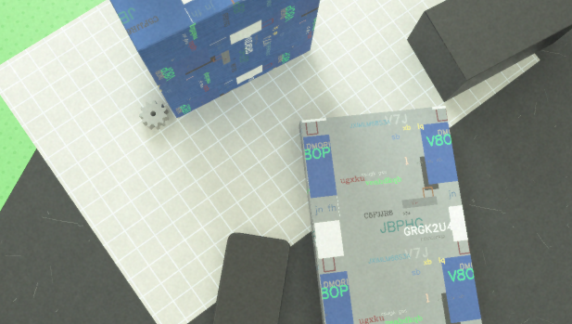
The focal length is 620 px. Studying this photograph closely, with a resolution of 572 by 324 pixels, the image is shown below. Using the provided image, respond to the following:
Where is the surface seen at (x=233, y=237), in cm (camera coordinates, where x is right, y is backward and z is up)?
(-5.6, -66.9, -8.0)

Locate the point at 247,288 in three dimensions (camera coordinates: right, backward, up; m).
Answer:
(-0.041, -0.661, -0.133)

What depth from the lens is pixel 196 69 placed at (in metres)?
0.583

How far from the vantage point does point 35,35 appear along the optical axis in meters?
1.451

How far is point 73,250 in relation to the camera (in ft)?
2.201

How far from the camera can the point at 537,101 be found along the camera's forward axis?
71.5 centimetres

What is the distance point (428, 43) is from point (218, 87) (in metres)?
0.234

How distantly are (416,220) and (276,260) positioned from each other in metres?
0.156

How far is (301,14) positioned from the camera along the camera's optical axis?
23.25 inches

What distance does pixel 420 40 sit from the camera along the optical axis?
0.686 meters

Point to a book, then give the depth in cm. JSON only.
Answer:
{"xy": [387, 226], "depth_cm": 65.8}

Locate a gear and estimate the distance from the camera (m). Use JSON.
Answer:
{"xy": [155, 119], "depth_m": 0.682}

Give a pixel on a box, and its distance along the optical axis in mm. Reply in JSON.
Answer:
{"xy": [225, 11], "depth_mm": 497}

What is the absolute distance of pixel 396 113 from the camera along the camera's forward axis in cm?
67.9

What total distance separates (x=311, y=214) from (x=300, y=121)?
10.2cm

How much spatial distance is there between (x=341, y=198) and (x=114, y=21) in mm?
327

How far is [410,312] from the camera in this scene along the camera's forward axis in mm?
643
